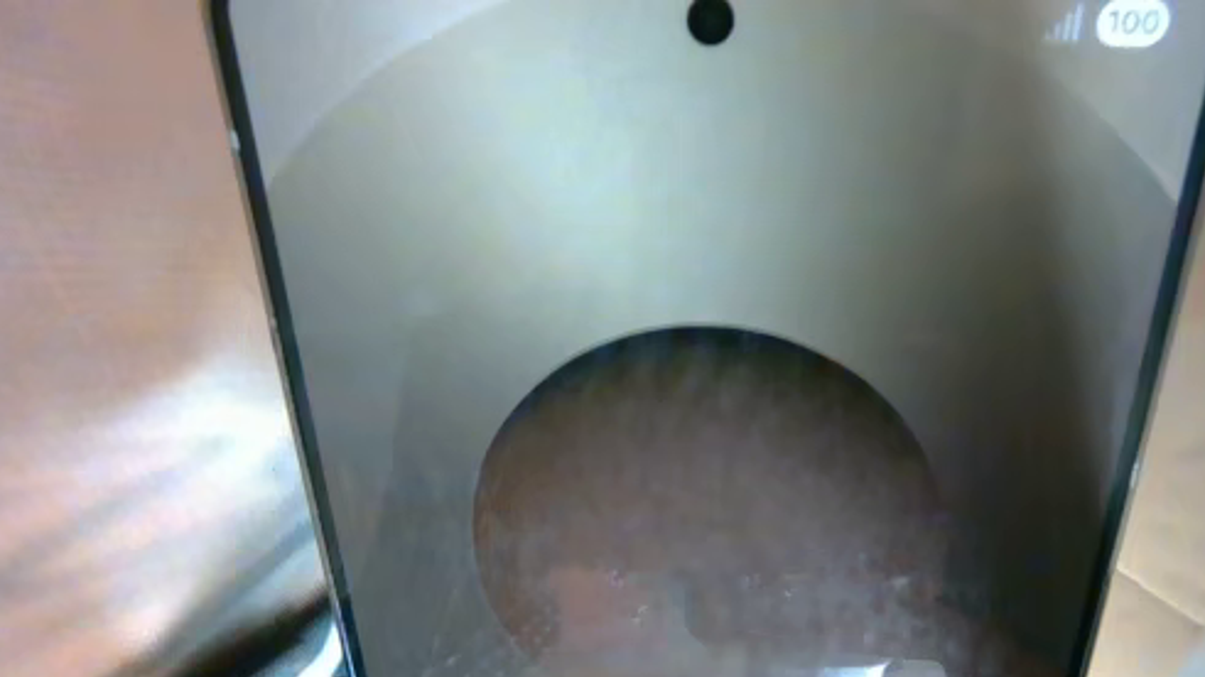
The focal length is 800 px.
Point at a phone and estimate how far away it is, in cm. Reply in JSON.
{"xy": [725, 258], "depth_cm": 7.1}
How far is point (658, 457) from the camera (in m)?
0.08
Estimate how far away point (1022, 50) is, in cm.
6.2
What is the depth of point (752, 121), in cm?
6.6
